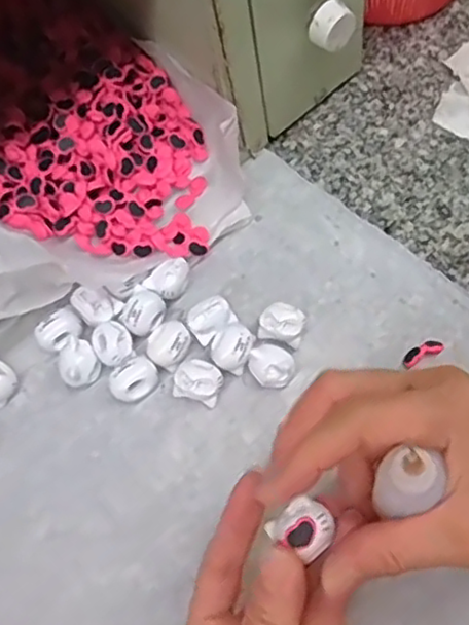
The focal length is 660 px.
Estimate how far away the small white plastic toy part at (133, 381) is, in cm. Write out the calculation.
Opposite edges: (112, 394), (155, 365)
Physical size ~ 2.8 cm
Apparent size = sqrt((155 - 112)**2 + (394 - 365)**2) = 52 px
Distance from the camera = focal length * physical size / apparent size = 660 * 2.8 / 52 = 35.5 cm
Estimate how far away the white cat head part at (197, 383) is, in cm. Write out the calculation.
Opposite edges: (174, 372), (221, 387)
Physical size ~ 2.7 cm
Apparent size = sqrt((221 - 174)**2 + (387 - 372)**2) = 49 px
Distance from the camera = focal length * physical size / apparent size = 660 * 2.7 / 49 = 36.4 cm
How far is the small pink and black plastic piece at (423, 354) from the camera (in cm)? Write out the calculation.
Opposite edges: (402, 364), (442, 343)
Physical size ~ 2.6 cm
Apparent size = sqrt((442 - 402)**2 + (364 - 343)**2) = 45 px
Distance from the camera = focal length * physical size / apparent size = 660 * 2.6 / 45 = 38.1 cm
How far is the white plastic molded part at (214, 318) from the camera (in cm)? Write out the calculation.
Opposite edges: (192, 333), (229, 304)
Physical size ~ 2.7 cm
Apparent size = sqrt((229 - 192)**2 + (333 - 304)**2) = 47 px
Distance from the camera = focal length * physical size / apparent size = 660 * 2.7 / 47 = 37.9 cm
